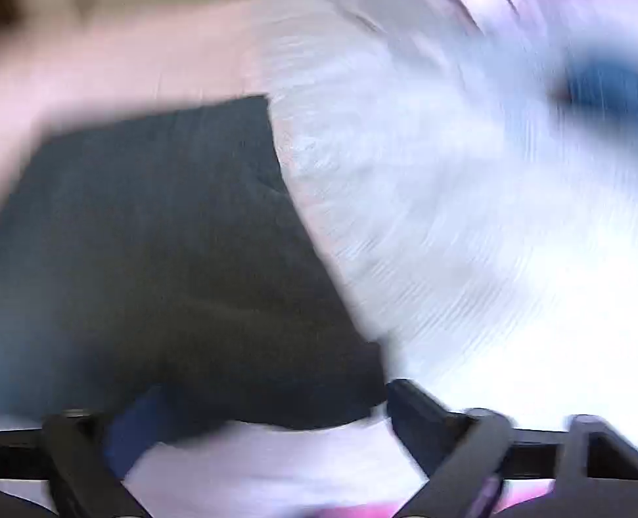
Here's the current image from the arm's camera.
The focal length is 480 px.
I need to know which is nearer the camera, the spot at (464,164) or the spot at (435,375). The spot at (435,375) is nearer.
Which is farther out, the spot at (237,67) or the spot at (201,0)? Farther: the spot at (201,0)
The spot at (614,490) or the spot at (498,78), farther from camera? I think the spot at (498,78).
How far would I have to move to get from the spot at (498,78) to the spot at (583,194) in a straight line? No need to be exact. About 30 cm apart.
Please tell me the depth of the spot at (583,194) as seen from the camera. No need to be exact. The depth is 35 cm.
Please give distance of the spot at (435,375) from the spot at (464,164). No need to be exact. My estimate is 23 cm.
